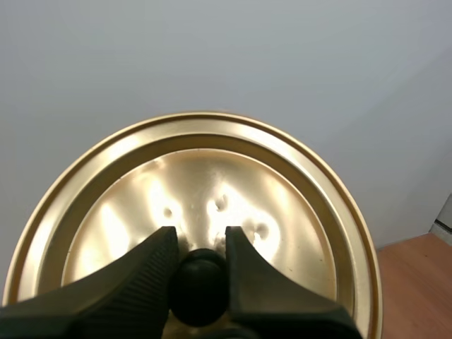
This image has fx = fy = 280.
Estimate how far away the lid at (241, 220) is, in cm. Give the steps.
Physical size ≈ 15.7 cm
Edge pixels: (40, 201), (367, 232)
Size in the image = √((367 − 40)² + (232 − 201)²) = 328 px
Distance = focal length × physical size ÷ size in the image = 280 × 15.7 ÷ 328 = 13.4 cm
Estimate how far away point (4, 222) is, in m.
0.31
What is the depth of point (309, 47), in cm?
33.9
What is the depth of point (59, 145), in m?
0.29
